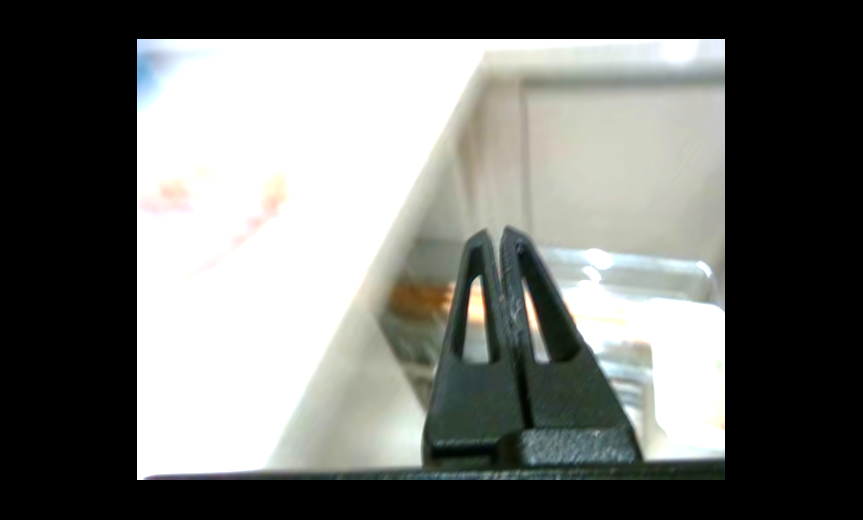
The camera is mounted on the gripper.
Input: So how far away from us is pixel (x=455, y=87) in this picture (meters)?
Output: 0.353 m
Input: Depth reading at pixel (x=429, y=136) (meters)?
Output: 0.303 m
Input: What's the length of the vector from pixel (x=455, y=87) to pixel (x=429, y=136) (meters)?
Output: 0.082 m
